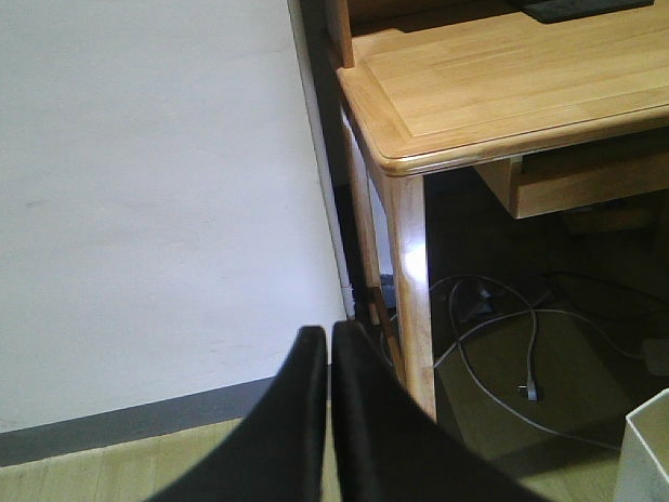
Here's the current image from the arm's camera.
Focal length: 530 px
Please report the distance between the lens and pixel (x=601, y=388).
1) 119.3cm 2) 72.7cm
1) 119.3cm
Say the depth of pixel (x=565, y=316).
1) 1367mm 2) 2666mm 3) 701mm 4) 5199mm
1) 1367mm
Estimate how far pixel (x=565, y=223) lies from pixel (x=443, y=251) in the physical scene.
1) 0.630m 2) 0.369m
2) 0.369m
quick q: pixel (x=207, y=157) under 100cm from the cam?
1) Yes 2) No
1) Yes
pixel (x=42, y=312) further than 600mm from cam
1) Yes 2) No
1) Yes
